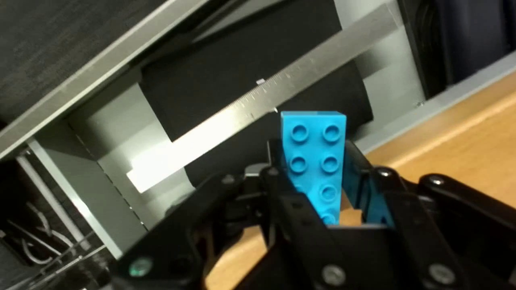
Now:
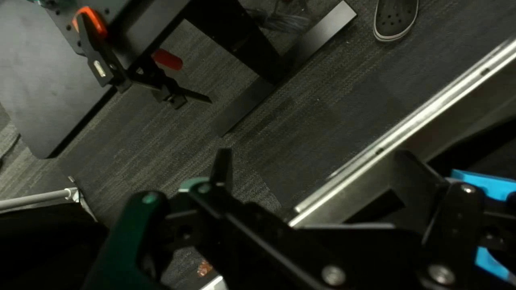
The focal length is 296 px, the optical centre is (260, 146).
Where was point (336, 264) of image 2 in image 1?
on the gripper
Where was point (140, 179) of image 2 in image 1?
[53, 78]
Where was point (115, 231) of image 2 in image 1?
on the gripper
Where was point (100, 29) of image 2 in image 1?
out of view
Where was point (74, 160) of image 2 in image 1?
out of view
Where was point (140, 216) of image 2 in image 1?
on the gripper
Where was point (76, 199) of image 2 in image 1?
out of view
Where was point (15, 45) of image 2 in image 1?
out of view
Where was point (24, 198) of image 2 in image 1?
out of view
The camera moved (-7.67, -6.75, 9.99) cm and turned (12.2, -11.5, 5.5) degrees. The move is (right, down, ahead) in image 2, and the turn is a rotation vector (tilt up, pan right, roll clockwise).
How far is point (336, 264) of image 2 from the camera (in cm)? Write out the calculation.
Same point in image 1: it moves with the camera, so can't triangulate
Estimated depth ≈ 7.0 cm
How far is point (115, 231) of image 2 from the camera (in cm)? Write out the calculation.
Same point in image 1: it moves with the camera, so can't triangulate
Estimated depth ≈ 8.9 cm
